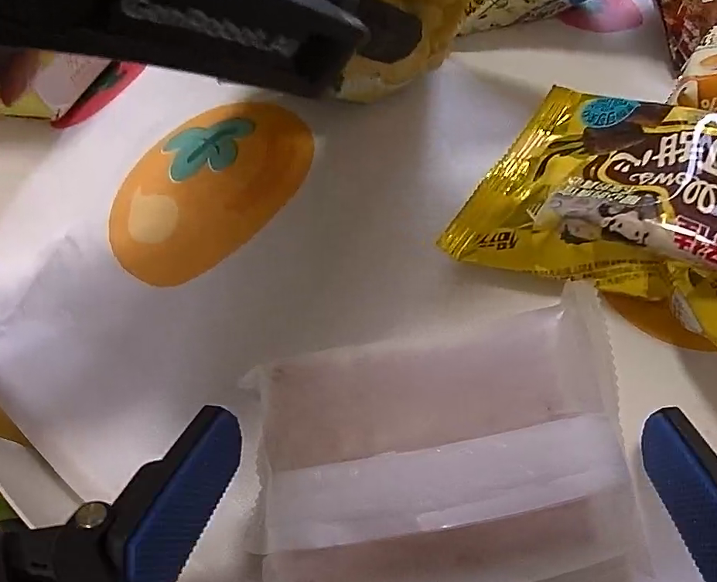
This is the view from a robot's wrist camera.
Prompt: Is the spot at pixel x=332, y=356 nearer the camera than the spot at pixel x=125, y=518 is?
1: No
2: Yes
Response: 1

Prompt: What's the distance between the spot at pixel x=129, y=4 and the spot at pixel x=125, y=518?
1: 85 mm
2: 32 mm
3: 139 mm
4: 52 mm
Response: 1

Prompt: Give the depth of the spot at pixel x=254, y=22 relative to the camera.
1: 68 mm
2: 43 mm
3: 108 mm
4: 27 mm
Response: 1

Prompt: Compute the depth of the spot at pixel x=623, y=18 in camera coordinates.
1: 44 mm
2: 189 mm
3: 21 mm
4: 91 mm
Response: 2

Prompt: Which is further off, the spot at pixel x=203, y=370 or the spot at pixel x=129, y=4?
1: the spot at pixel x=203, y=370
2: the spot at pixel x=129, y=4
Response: 1

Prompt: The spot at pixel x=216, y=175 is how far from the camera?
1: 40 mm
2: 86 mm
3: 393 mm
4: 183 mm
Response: 4

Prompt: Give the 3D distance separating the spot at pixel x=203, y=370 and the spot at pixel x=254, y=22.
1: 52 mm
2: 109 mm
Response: 2

